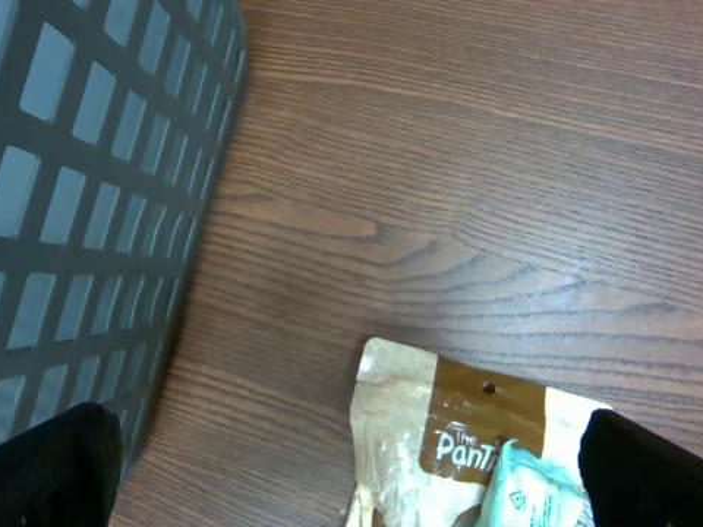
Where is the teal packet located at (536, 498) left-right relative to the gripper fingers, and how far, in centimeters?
10 cm to the right
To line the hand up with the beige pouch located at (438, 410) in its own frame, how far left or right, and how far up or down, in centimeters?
5 cm to the right / 12 cm down
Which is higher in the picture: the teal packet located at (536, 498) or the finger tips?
the finger tips
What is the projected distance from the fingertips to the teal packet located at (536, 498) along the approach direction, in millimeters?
approximately 96 mm
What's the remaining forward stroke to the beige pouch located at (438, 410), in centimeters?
approximately 13 cm
